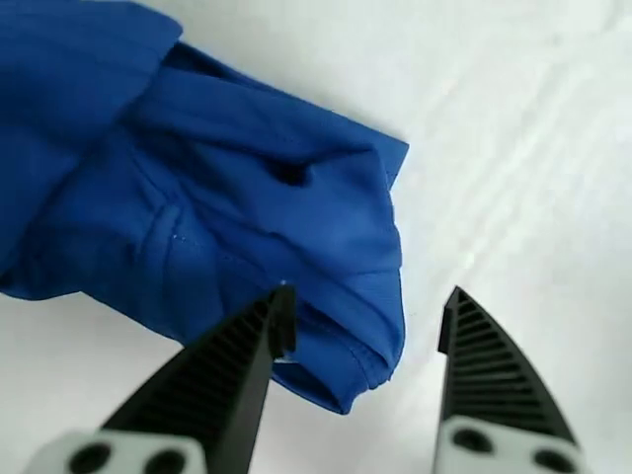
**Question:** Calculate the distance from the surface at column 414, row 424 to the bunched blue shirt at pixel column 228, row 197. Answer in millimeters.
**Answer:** 136 mm

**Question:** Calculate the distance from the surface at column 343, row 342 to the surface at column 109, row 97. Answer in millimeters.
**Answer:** 114 mm

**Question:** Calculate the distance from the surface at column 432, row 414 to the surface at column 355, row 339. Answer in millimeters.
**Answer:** 65 mm

